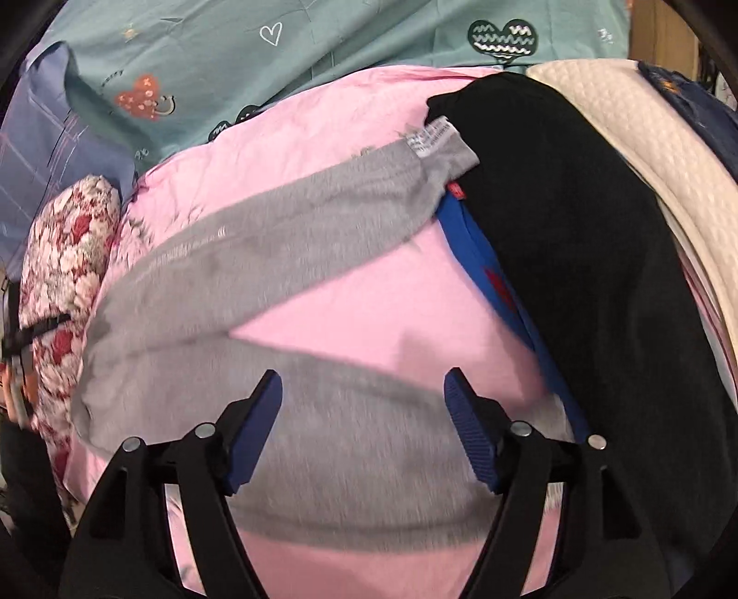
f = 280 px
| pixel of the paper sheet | no paper sheet in view |
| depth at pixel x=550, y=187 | 0.216 m |
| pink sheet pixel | x=369, y=314 |
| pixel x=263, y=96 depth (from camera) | 0.412 m |
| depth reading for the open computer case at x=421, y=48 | open computer case not visible |
